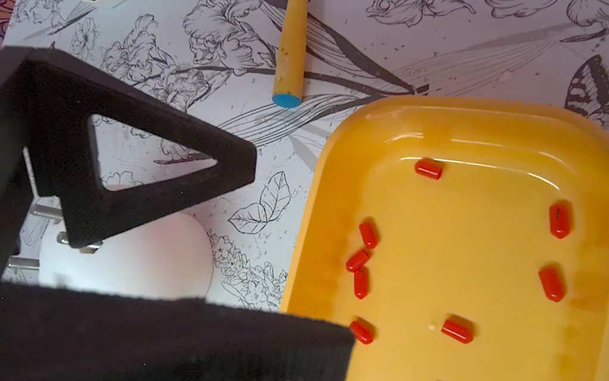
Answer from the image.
Q1. Do you think the surface at x=253, y=162 or the surface at x=396, y=344 is closer to the camera?
A1. surface at x=253, y=162

Q2. What's the 3D distance the surface at x=334, y=337 to the surface at x=396, y=344? Give it in cm.
A2. 21.9

Q3. Estimate how far from the lens the surface at x=568, y=94 is. Give it in cm.
A3. 27.5

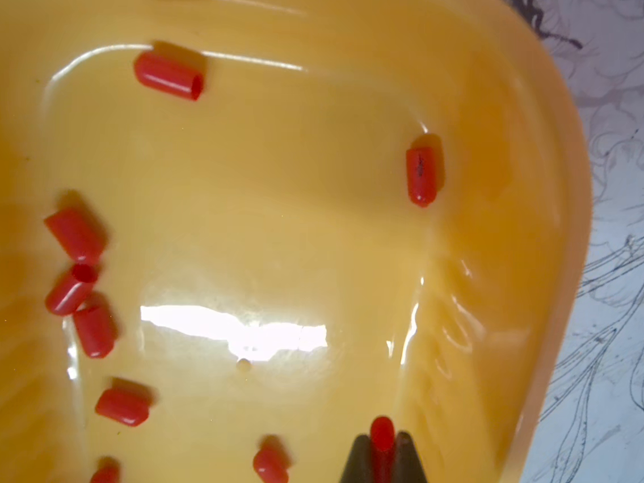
Q4. Do you think the surface at x=616, y=293 or the surface at x=630, y=78 is closer to the camera?
A4. surface at x=630, y=78

Q5. What's the 3D distance the surface at x=411, y=216 to the surface at x=616, y=293? Give it in cm.
A5. 9.7

Q6. Estimate how far from the lens the surface at x=411, y=216 is. Give it in cm.
A6. 13.7

